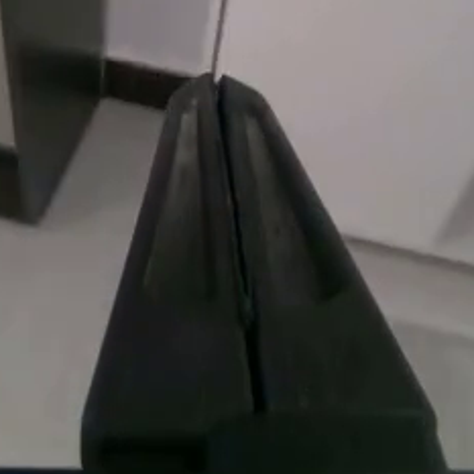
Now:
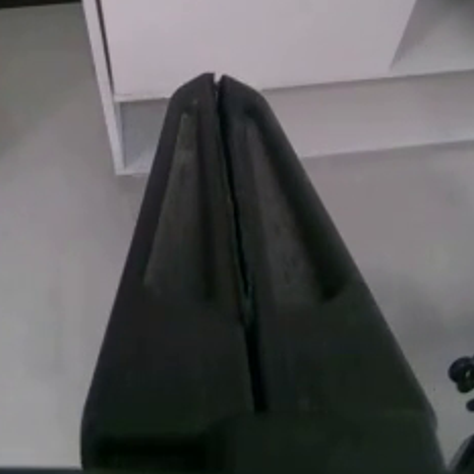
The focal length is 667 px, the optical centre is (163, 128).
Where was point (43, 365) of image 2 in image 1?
[60, 393]
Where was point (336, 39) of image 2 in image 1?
[387, 205]
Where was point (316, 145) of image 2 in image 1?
hidden
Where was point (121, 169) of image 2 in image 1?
hidden
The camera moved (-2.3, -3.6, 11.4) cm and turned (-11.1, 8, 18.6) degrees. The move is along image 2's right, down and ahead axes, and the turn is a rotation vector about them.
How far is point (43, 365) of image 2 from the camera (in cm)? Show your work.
Match in image 1: (60, 393)
Lens distortion: small
With the camera's turn undone = (60, 393) rotated by (11.1, -8, -18.6) degrees = (40, 291)
Shift in y = 291 - 365 = -74 px
Pixels from centre = 291 - 128 = 163 px
Depth = (focal length * move down - pixels from centre * move ahead) / shift = (667 * (-3.6) - 163 * 11.4) / (-74) = (-2401.2 - 1858.2) / (-74) = -4259.4 / (-74) = 57.6 cm
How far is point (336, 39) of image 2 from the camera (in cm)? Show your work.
Match in image 1: (387, 205)
Lens distortion: small
With the camera's turn undone = (387, 205) rotated by (11.1, -8, -18.6) degrees = (281, 18)
Shift in x = 281 - 336 = -55 px
Pixels from centre = 281 - 163 = 118 px
Depth = (focal length * move right - pixels from centre * move ahead) / shift = (667 * (-2.3) - 118 * 11.4) / (-55) = (-1534.1 - 1345.2) / (-55) = -2879.3 / (-55) = 52.4 cm
